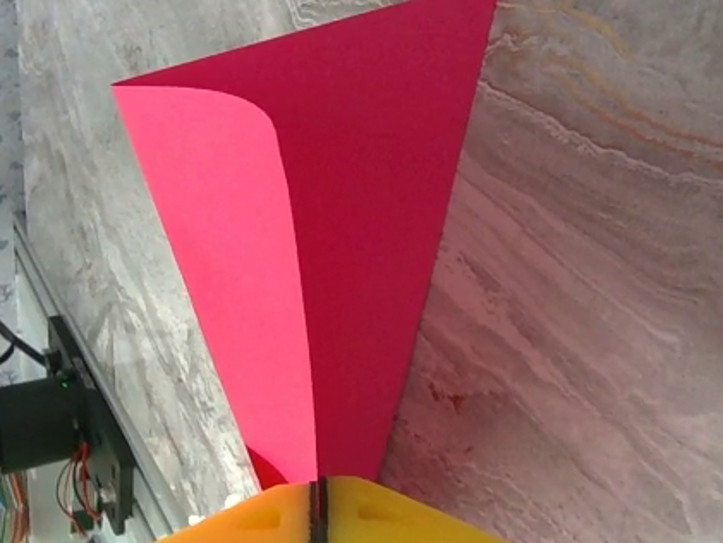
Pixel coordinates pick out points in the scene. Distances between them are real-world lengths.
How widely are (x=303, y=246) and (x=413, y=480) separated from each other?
86 mm

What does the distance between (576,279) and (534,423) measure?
1.32 inches

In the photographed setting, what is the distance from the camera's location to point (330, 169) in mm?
123

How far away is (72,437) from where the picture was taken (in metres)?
0.465

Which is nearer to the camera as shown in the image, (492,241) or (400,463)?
(492,241)

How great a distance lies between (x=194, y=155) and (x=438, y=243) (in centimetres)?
6.0

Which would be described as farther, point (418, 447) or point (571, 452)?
point (418, 447)

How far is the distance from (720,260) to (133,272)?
0.314 metres

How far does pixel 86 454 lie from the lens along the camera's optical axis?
0.473 meters

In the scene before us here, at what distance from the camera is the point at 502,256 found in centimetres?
14.6

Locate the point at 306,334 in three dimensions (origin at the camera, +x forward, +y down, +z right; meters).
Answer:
(0.137, 0.013, -0.011)

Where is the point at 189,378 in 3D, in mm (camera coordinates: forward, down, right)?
(312, 51, -81)

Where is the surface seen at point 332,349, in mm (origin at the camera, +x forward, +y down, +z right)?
(145, 17, -6)

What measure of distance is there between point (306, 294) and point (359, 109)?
3.7 cm

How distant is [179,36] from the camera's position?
10.74 inches

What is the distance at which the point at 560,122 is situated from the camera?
130mm

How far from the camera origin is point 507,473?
0.502 feet

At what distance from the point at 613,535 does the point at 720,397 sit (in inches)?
1.47

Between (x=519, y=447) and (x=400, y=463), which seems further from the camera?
(x=400, y=463)

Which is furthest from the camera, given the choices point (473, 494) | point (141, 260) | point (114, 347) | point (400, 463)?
point (114, 347)

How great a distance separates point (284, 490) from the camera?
8.6 centimetres

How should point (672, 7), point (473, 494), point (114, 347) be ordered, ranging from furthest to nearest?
point (114, 347), point (473, 494), point (672, 7)

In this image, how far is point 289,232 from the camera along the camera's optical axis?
0.123m
